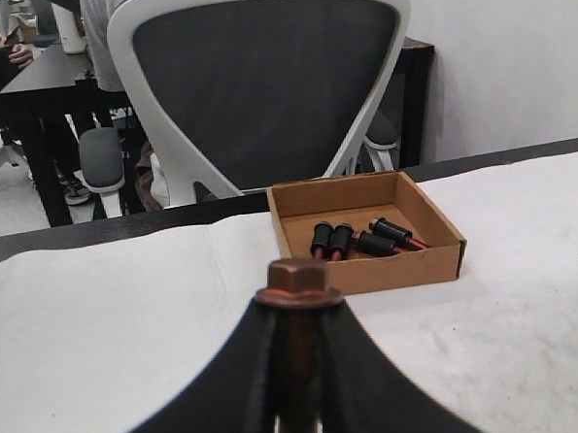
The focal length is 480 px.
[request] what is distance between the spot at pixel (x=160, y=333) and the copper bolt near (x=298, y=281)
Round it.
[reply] 30 cm.
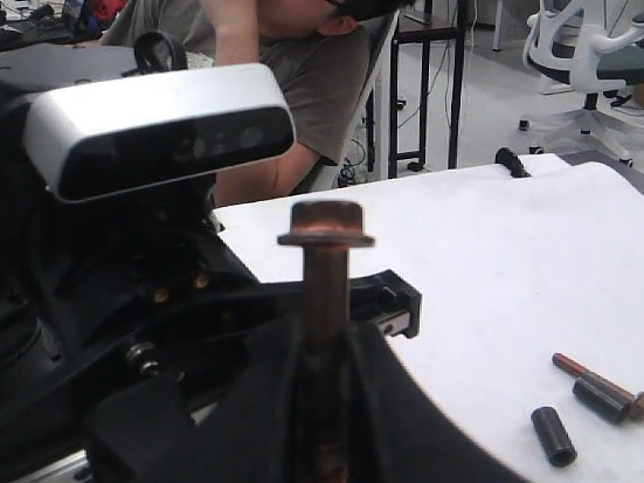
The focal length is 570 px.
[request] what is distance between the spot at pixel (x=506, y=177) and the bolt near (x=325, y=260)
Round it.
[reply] 69 cm.
